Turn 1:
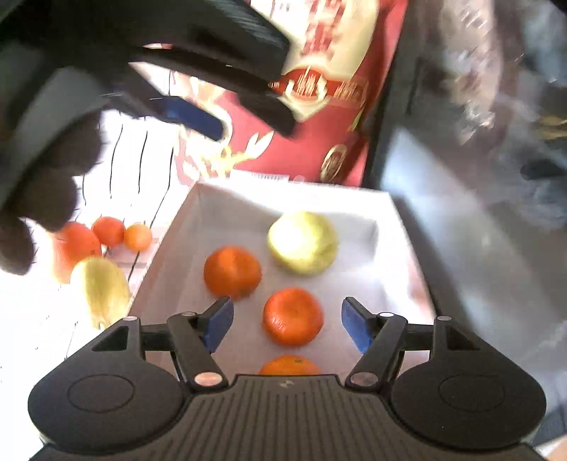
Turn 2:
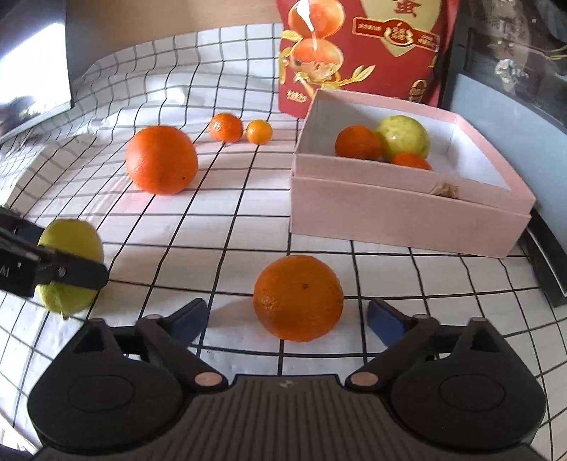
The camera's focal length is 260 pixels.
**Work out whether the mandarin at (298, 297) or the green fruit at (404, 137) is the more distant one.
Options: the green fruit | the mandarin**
the green fruit

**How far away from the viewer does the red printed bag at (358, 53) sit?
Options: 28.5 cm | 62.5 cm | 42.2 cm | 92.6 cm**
28.5 cm

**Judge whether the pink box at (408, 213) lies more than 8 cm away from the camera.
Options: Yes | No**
Yes

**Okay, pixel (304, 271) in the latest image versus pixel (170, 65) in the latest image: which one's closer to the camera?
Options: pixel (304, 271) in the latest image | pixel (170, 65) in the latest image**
pixel (304, 271) in the latest image

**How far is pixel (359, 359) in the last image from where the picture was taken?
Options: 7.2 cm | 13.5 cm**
13.5 cm

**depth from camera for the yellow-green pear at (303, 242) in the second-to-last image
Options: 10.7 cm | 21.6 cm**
21.6 cm

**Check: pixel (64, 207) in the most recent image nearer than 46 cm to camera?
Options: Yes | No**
Yes

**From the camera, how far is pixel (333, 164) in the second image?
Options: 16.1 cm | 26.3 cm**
16.1 cm

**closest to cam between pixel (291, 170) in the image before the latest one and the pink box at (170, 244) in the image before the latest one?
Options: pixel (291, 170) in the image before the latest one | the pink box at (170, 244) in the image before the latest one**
the pink box at (170, 244) in the image before the latest one

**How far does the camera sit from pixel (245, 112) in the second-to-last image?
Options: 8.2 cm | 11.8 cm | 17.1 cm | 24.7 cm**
24.7 cm

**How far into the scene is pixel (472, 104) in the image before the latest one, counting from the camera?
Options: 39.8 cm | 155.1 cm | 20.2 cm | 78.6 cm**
20.2 cm

